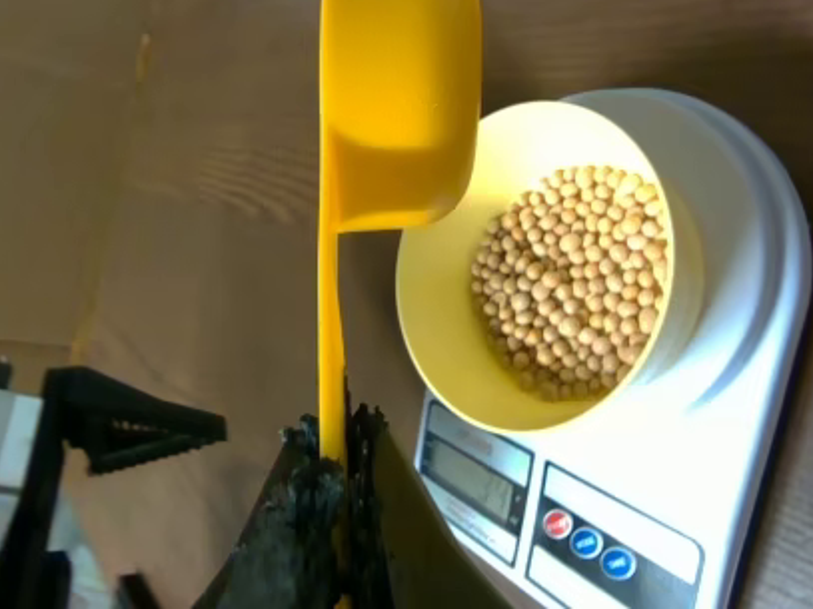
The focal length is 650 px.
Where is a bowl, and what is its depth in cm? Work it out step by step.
Position in the image: (542, 138)
Edges: (458, 414), (640, 151)
Apparent size = √((640 - 458)² + (414 - 151)²) = 320 px
Physical size ≈ 11.7 cm
Depth = focal length × physical size / apparent size = 650 × 11.7 / 320 = 23.8 cm
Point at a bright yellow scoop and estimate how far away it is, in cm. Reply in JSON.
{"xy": [400, 40], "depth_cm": 11.3}
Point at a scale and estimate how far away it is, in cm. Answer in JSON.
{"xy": [600, 508], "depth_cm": 25.5}
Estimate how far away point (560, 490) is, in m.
0.27
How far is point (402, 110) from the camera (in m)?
0.11
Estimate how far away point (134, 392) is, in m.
0.31
